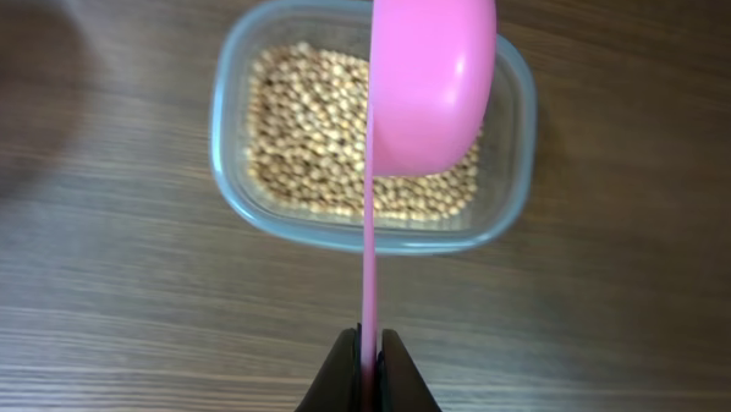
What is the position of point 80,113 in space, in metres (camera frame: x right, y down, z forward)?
(-0.173, -0.056, 0.239)

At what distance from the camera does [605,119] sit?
0.957 ft

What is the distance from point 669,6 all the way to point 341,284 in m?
0.32

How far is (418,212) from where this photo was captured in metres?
0.24

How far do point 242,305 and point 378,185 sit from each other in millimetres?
117

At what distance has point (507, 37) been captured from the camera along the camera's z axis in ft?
0.91

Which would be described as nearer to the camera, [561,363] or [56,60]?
[56,60]

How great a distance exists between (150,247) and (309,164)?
11.4 centimetres

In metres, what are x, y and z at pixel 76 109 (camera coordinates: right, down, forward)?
(-0.175, -0.058, 0.239)

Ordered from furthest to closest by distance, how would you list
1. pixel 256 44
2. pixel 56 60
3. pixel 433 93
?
pixel 56 60
pixel 256 44
pixel 433 93

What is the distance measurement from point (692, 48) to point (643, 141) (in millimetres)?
84

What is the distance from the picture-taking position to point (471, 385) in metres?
0.28

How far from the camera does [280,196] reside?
21.7 centimetres

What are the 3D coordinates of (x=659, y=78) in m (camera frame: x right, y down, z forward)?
(0.226, -0.098, 0.298)

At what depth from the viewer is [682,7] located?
0.30m

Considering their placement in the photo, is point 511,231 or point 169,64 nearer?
point 169,64

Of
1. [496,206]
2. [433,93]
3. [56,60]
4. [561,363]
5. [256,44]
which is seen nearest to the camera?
[433,93]

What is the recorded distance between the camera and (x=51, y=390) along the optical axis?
0.796 feet

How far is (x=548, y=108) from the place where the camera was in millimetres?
285

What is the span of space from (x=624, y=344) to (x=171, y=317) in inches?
12.89

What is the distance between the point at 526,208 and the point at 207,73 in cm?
23.5

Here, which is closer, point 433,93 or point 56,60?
point 433,93

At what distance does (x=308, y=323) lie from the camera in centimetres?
26.4
